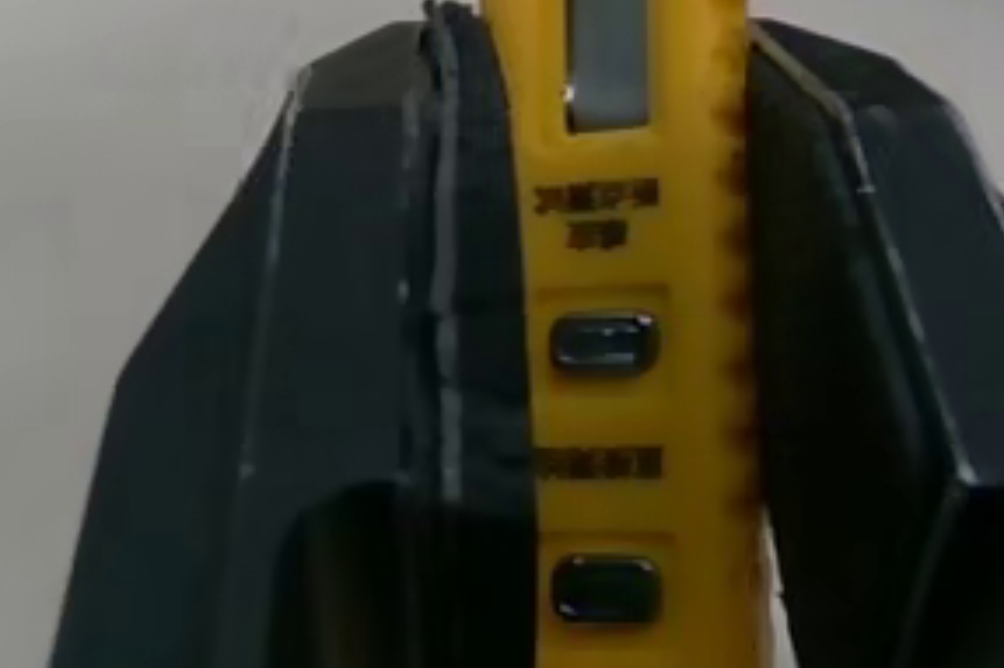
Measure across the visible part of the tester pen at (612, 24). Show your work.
Physical span ≈ 1.6 cm
Edge pixels: (490, 30), (745, 18)
Span in the image = √((745 - 490)² + (30 - 18)²) = 255 px
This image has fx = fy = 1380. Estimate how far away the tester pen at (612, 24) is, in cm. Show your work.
Depth = focal length × physical span / span in the image = 1380 × 1.6 / 255 = 8.7 cm
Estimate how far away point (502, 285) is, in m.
0.066
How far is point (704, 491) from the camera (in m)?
0.078
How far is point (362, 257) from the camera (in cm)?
6.3
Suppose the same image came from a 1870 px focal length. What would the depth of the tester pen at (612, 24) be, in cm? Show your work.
Depth = focal length × physical span / span in the image = 1870 × 1.6 / 255 = 11.7 cm
